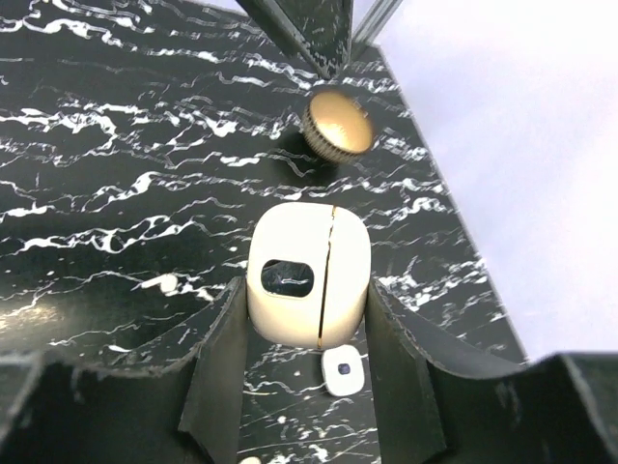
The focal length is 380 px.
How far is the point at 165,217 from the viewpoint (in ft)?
1.345

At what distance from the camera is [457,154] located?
68.4cm

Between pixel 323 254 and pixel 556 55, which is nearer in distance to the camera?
pixel 323 254

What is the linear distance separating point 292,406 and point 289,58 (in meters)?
0.535

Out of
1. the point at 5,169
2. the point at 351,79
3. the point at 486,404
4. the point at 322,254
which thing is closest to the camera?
the point at 486,404

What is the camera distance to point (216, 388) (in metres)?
0.088

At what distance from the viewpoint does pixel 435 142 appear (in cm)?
71.9

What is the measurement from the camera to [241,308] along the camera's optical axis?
122mm

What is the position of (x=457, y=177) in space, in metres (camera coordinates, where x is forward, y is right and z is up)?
(0.689, 0.264, 0.107)

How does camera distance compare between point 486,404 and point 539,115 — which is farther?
point 539,115

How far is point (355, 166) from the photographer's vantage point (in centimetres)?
60.4

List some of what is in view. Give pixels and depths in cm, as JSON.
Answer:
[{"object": "charging case", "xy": [309, 261], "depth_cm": 12.9}, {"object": "likely earbud", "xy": [340, 370], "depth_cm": 41.1}]

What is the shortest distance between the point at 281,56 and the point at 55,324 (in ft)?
1.679

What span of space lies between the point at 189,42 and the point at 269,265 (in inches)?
20.56

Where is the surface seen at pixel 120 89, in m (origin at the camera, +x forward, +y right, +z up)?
(0.447, -0.230, 0.175)

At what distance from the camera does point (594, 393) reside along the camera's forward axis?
3.1 centimetres

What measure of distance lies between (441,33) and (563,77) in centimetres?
23.9

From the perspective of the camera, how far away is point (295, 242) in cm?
13.1
